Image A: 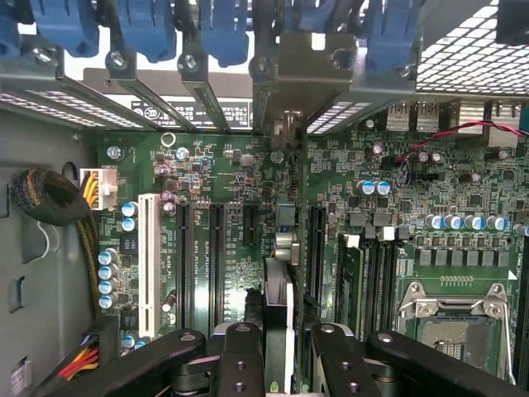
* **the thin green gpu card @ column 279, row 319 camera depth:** 4.8 inches
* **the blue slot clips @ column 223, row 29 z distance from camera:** 3.1 inches
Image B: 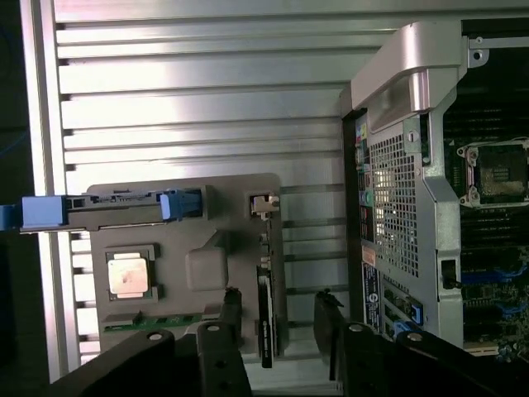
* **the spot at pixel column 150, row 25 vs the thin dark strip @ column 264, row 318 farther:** the spot at pixel column 150, row 25
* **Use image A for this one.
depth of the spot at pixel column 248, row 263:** 8.1 inches
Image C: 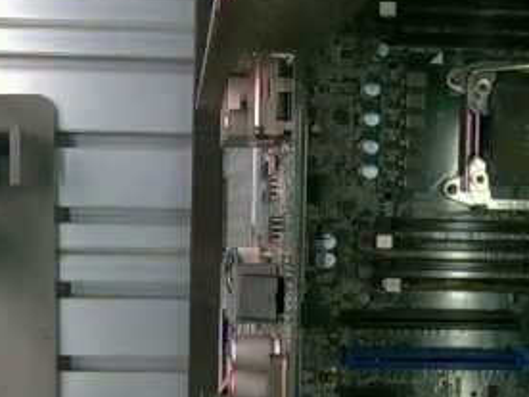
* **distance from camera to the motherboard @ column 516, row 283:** 15.7 inches
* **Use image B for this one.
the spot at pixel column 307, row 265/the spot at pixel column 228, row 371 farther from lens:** the spot at pixel column 307, row 265
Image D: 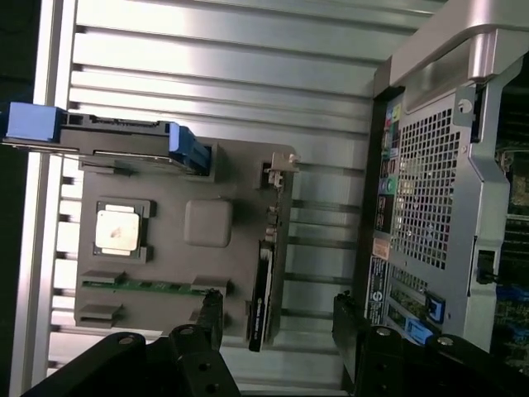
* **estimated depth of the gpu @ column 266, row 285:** 10.6 inches
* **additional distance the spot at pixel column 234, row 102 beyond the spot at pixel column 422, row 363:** 10.0 inches
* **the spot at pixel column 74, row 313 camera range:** 13.4 inches
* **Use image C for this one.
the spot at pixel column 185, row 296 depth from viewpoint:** 15.8 inches
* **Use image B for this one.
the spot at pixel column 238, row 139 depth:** 14.8 inches
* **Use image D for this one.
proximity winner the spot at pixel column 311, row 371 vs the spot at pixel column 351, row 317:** the spot at pixel column 351, row 317
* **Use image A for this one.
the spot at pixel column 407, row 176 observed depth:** 8.0 inches
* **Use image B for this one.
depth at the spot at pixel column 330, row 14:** 14.7 inches
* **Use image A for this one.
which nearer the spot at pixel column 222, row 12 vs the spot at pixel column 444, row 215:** the spot at pixel column 222, row 12
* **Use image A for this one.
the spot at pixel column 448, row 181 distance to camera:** 8.1 inches
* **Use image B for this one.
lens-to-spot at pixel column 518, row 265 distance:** 14.6 inches
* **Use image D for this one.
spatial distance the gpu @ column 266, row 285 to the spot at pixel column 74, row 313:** 8.6 inches
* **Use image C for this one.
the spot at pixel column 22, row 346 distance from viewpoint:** 15.2 inches
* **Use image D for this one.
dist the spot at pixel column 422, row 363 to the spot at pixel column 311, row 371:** 11.9 inches
